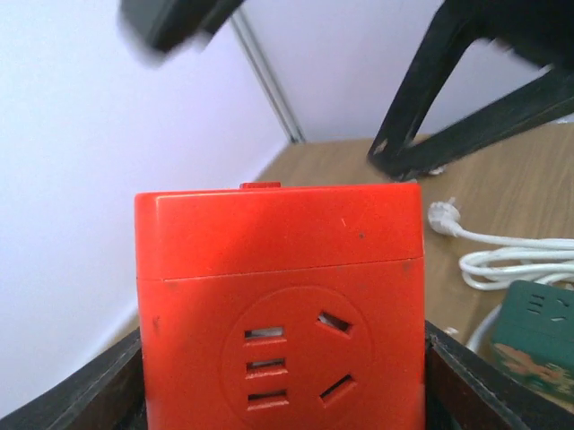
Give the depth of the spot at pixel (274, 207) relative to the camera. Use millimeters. about 65 millimeters
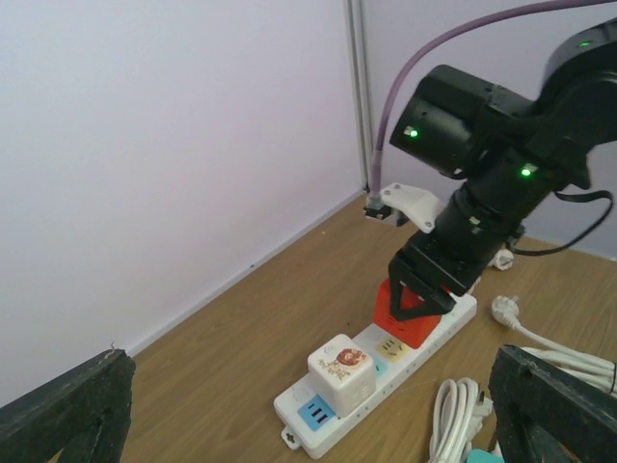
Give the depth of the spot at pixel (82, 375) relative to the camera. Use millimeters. about 77 millimeters
